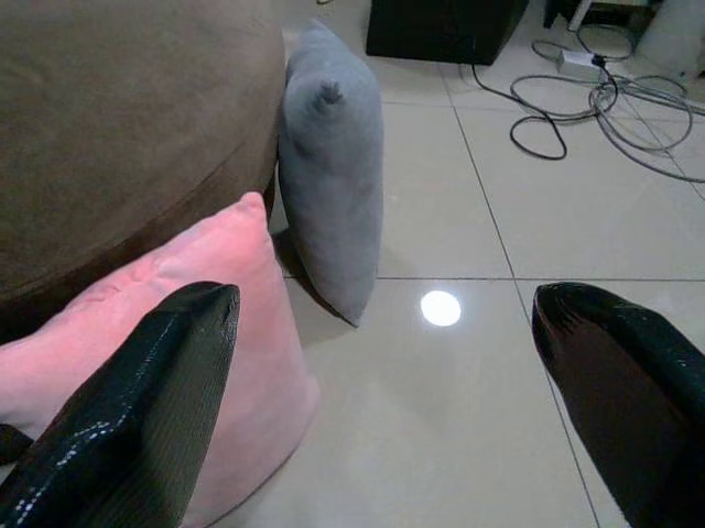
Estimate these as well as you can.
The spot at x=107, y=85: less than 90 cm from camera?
yes
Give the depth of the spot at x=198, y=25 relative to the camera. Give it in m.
Roughly 0.514 m from the viewpoint.
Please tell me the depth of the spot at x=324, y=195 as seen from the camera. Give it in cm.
The camera is 58.0 cm from the spot at x=324, y=195.
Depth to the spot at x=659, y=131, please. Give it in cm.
About 117.4 cm.
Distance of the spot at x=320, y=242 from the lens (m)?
That's 0.637 m.
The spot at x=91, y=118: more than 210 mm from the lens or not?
yes
